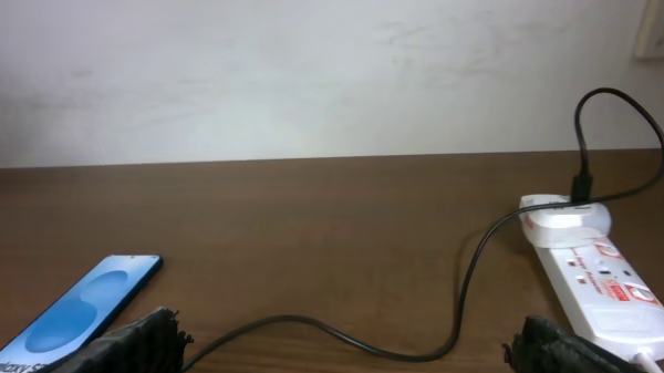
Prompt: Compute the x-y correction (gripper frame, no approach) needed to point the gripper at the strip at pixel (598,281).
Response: right: 203 mm, down: 114 mm

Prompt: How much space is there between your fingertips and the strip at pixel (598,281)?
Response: approx. 288 mm

